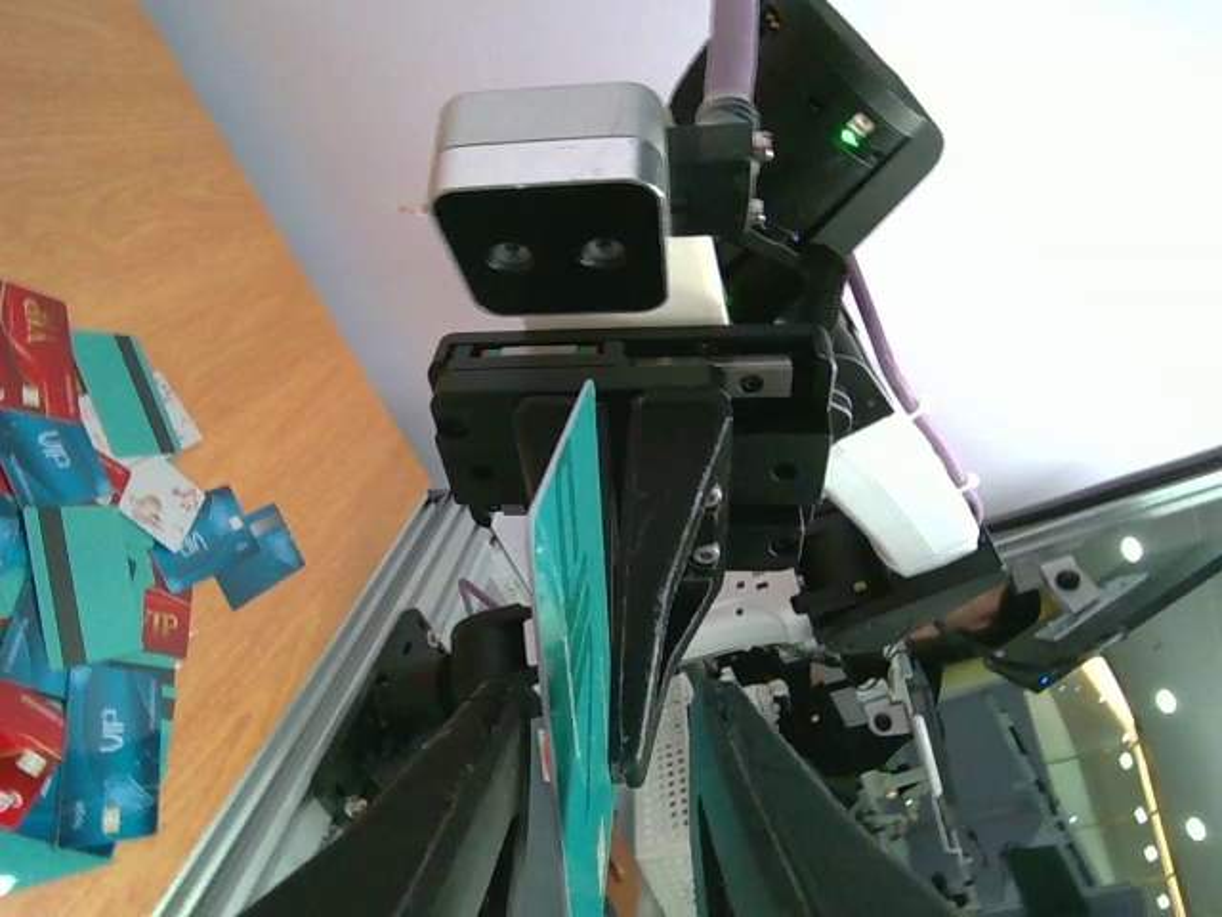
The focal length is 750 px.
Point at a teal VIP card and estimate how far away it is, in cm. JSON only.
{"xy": [90, 606], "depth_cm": 39.9}
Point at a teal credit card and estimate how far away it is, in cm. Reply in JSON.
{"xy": [566, 511], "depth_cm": 10.0}
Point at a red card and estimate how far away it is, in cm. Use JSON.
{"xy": [41, 381], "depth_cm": 41.9}
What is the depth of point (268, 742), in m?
0.48
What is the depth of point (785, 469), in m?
0.20
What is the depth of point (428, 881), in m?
0.05
